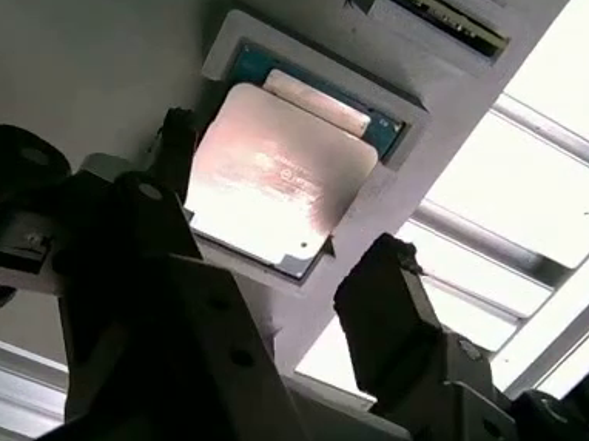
Input: The cpu at pixel column 276, row 173 and the surface at column 551, row 138: which of them is farther from the lens?
Output: That's the surface at column 551, row 138.
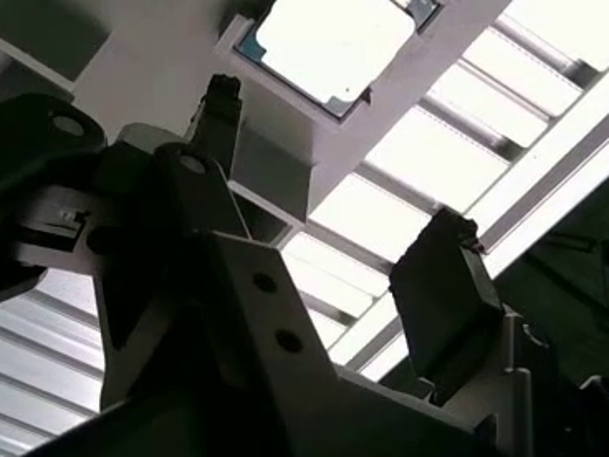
Input: The surface at column 522, row 353 and the cpu at pixel column 336, row 28: which of them is farther from the lens?
Output: That's the cpu at pixel column 336, row 28.
